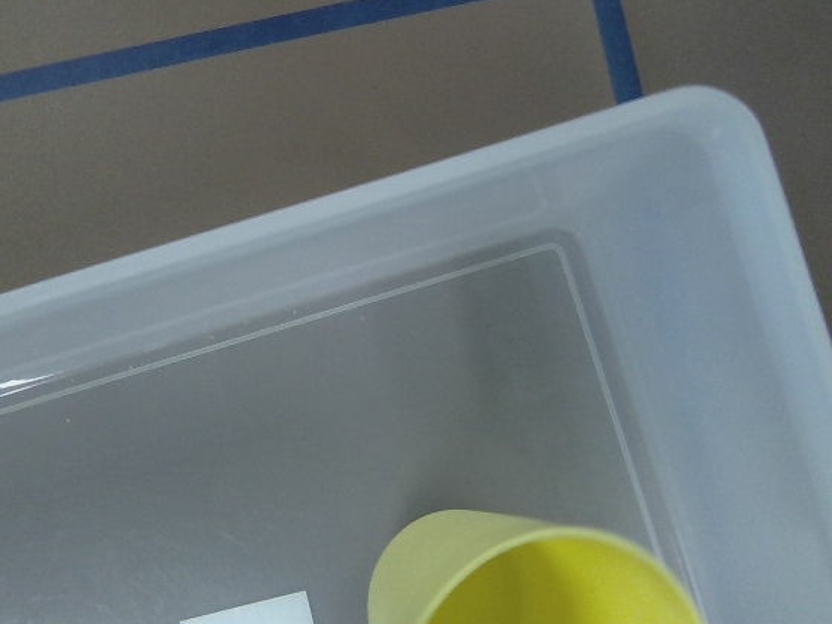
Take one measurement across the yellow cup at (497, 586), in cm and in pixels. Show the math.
True span: about 9.3 cm
Endpoints: (370, 586), (682, 586)
Span in the image = 682 - 370 = 312 px
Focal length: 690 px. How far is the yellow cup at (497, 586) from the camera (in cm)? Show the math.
Depth = focal length * true span / span in the image = 690 * 9.3 / 312 = 20.6 cm
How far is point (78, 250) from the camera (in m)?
0.249
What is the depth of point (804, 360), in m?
0.144
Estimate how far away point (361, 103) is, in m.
0.250
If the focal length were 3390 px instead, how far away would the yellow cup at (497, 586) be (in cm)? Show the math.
Depth = focal length * true span / span in the image = 3390 * 9.3 / 312 = 101.0 cm
